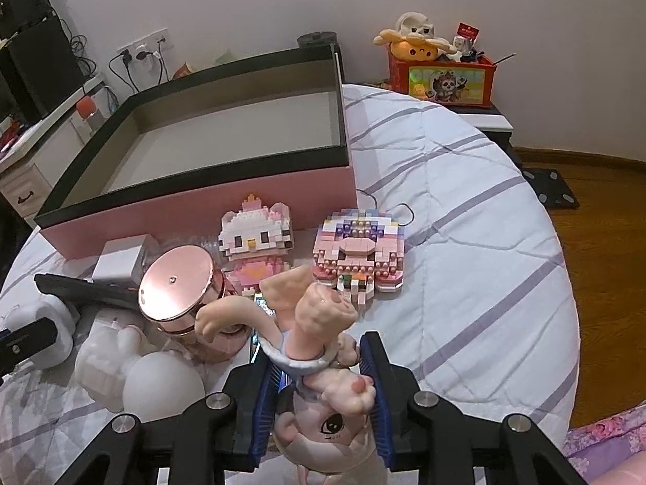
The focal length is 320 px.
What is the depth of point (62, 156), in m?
0.794
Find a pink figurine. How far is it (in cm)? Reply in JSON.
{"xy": [257, 237], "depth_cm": 17.6}
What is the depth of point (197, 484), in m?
0.048
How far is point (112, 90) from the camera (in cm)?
99.0
